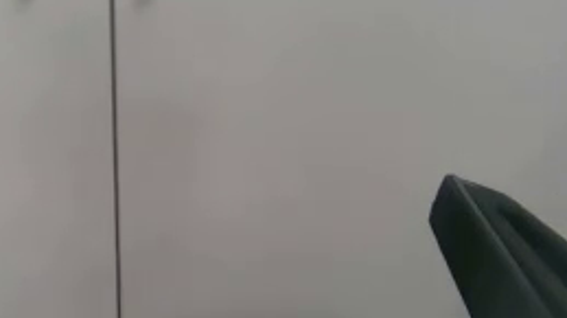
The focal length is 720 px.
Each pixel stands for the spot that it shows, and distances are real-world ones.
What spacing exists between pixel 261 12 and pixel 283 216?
0.200 metres

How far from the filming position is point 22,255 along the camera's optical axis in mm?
637

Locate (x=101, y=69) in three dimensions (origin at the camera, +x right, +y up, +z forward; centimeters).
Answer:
(-13.8, 6.9, 53.6)

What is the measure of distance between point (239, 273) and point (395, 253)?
146 mm

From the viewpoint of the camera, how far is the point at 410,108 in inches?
23.62

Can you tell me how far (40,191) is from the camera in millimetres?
596

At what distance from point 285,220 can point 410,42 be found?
7.44 inches

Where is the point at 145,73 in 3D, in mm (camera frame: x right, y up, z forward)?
(-106, 66, 544)

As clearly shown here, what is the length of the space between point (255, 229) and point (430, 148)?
163mm

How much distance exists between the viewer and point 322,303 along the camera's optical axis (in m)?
0.736

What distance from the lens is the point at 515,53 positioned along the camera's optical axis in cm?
58.2

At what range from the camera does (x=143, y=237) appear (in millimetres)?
647

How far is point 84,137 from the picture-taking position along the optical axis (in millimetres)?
570

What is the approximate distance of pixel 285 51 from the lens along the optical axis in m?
0.551

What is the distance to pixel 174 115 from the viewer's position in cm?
57.1

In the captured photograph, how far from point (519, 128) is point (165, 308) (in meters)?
0.359

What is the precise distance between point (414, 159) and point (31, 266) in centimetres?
36.0

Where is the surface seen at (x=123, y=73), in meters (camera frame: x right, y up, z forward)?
(-0.123, 0.066, 0.541)
